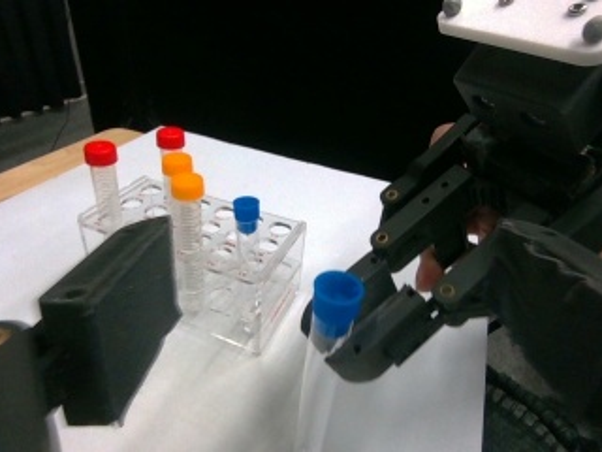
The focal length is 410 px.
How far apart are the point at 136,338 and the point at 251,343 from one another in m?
0.226

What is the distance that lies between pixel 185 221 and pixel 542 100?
0.700 feet

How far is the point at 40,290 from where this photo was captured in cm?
33.2

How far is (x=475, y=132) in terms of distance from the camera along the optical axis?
0.170 meters

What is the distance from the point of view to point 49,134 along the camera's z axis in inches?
81.71

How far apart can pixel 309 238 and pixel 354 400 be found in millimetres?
186

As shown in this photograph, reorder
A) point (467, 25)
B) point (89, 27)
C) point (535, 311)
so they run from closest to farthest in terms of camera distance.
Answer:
1. point (535, 311)
2. point (467, 25)
3. point (89, 27)

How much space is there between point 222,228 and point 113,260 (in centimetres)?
23.1

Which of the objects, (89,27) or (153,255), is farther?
(89,27)

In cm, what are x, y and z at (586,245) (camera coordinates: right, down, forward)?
(9.4, 0.7, 13.6)

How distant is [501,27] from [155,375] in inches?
10.81

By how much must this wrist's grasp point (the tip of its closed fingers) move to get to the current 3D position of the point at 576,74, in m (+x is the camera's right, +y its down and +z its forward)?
(0.073, -0.052, 0.006)

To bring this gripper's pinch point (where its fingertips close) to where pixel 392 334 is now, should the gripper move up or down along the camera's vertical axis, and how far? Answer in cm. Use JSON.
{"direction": "down", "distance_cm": 2.9}

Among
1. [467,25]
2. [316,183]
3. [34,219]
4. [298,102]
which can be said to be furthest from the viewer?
[298,102]

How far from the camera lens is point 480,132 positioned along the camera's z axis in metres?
0.168

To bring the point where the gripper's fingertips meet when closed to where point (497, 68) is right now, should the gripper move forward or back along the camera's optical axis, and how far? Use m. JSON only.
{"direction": "forward", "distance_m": 0.021}

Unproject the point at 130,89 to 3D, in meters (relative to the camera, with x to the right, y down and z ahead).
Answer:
(-0.537, -0.430, 1.274)

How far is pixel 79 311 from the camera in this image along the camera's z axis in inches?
2.60

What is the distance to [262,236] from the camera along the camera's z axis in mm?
307

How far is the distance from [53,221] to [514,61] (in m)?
0.432

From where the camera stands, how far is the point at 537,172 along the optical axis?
0.147 metres

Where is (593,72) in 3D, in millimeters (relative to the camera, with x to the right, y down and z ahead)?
(83, -44, 117)

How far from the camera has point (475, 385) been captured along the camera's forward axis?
292 mm

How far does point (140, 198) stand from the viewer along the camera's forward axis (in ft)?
1.091

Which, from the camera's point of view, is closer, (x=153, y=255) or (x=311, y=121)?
(x=153, y=255)

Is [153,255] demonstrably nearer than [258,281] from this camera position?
Yes

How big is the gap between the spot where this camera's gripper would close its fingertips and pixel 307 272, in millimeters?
270
